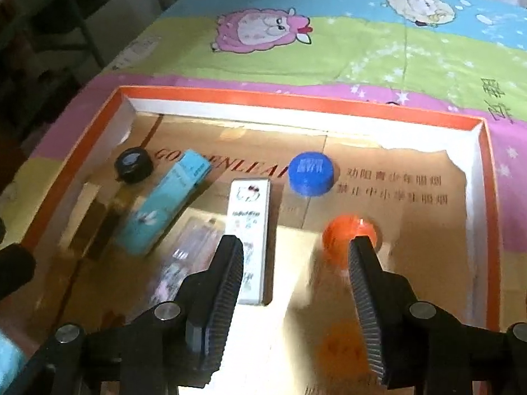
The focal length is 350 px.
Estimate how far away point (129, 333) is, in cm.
6.6
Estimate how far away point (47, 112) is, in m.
1.339
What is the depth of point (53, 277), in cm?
19.6
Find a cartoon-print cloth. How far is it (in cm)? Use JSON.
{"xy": [343, 38], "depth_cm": 34.5}
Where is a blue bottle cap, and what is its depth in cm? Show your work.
Pixel: (309, 169)
Opposite edges: (288, 174), (333, 174)
Size in pixels = 333 − 288 = 45 px
Actual size ≈ 2.9 cm
Depth = focal length × actual size / size in pixels = 350 × 2.9 / 45 = 22.6 cm
